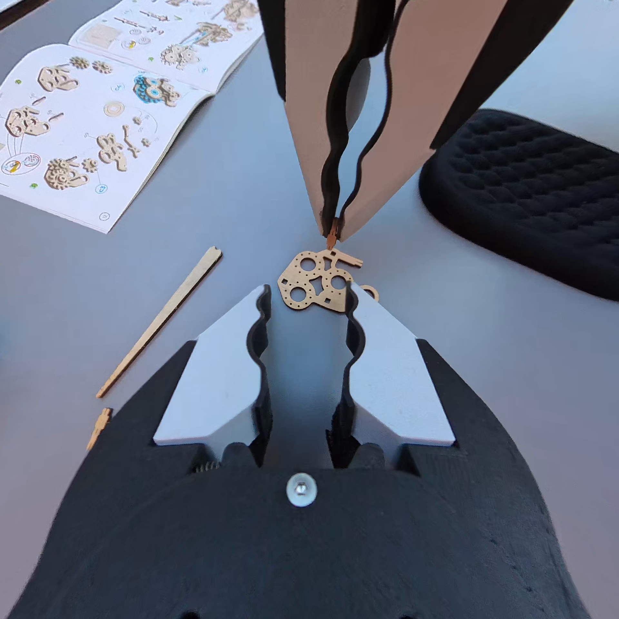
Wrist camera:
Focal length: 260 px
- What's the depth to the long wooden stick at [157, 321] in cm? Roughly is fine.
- That's 15 cm.
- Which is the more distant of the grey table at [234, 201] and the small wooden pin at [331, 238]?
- The grey table is the farther one.
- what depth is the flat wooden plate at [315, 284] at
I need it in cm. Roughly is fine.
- Close to 17 cm.
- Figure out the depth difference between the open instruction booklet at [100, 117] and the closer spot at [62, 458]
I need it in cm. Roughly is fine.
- About 7 cm further away.
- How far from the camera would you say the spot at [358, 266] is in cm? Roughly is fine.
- Depth: 17 cm.
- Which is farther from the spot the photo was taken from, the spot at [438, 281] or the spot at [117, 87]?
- The spot at [117, 87], by depth.
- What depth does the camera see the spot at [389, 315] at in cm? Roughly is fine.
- Roughly 11 cm.
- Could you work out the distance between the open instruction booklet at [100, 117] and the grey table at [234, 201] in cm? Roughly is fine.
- Just about 12 cm.
